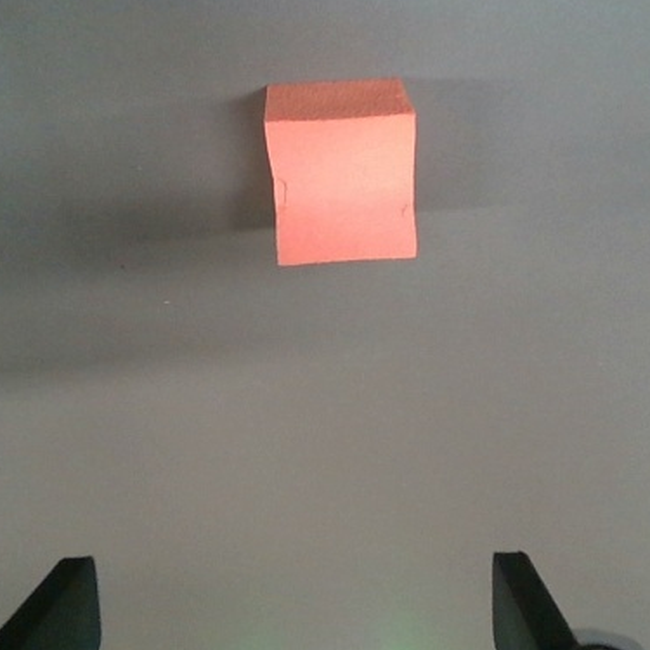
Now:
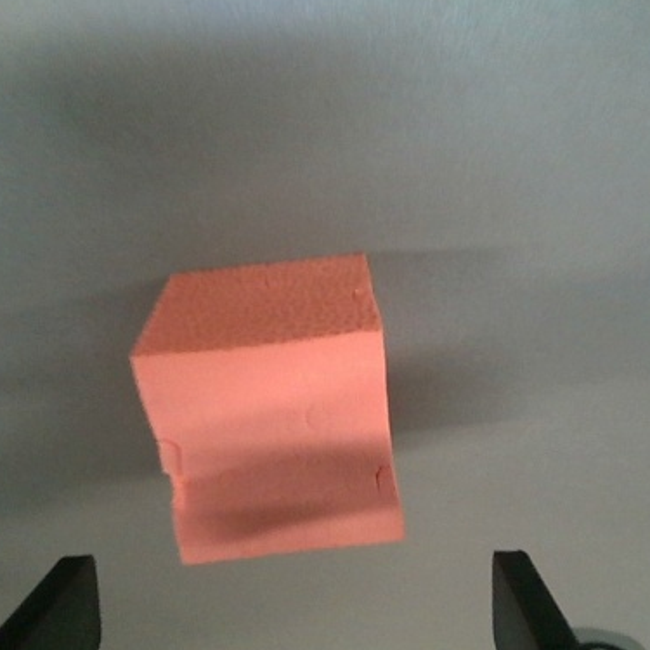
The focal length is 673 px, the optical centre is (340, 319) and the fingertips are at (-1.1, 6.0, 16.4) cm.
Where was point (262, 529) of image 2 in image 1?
[329, 244]
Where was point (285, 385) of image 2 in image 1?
[354, 146]
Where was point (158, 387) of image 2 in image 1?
[278, 143]
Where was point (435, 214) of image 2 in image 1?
[449, 51]
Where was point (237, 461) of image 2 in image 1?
[319, 196]
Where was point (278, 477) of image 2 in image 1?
[342, 208]
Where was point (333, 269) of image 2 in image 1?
[379, 85]
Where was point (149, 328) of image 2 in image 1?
[268, 109]
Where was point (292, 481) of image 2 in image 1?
[351, 211]
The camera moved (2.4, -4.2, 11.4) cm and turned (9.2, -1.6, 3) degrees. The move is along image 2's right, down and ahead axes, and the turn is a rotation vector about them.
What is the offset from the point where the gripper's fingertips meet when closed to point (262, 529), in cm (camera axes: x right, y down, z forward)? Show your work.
Same point in image 1: (329, 244)
Lens distortion: small
Corrected for the turn = (329, 244) rotated by (-9.2, 1.6, -3) degrees = (347, 353)
Shift in y = 353 - 529 = -176 px
Pixels from centre = 353 - 319 = 34 px
Depth = (focal length * move down - pixels from centre * move ahead) / shift = (673 * (-4.2) - 34 * 11.4) / (-176) = (-2826.6 - 387.6) / (-176) = -3214.2 / (-176) = 18.3 cm
Right of the camera = (x - centre x) * depth / focal length = (262 - 340) * 18.3 / 673 = -2.1 cm
Down from the camera = (y - centre y) * depth / focal length = (529 - 319) * 18.3 / 673 = 5.7 cm
From the fingertips = (right, down, depth) - fingertips = (-2.1, 5.7, 18.3) - (-1.1, 6.0, 16.4) = (-1.0, -0.3, 1.9) cm
Between the fingers? no
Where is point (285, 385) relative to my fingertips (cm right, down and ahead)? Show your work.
Same point in image 1: (354, 146)
Lens distortion: small
Corrected for the turn = (354, 146) rotated by (-9.2, 1.6, -3) degrees = (366, 256)
Shift in y = 256 - 385 = -129 px
Pixels from centre = 256 - 319 = -63 px
Depth = (focal length * move down - pixels from centre * move ahead) / shift = (673 * (-4.2) - (-63) * 11.4) / (-129) = (-2826.6 - (-718.2)) / (-129) = -2108.4 / (-129) = 16.3 cm
Right of the camera = (x - centre x) * depth / focal length = (285 - 340) * 16.3 / 673 = -1.3 cm
Down from the camera = (y - centre y) * depth / focal length = (385 - 319) * 16.3 / 673 = 1.6 cm
From the fingertips = (right, down, depth) - fingertips = (-1.3, 1.6, 16.3) - (-1.1, 6.0, 16.4) = (-0.2, -4.4, -0.1) cm
Between the fingers? no
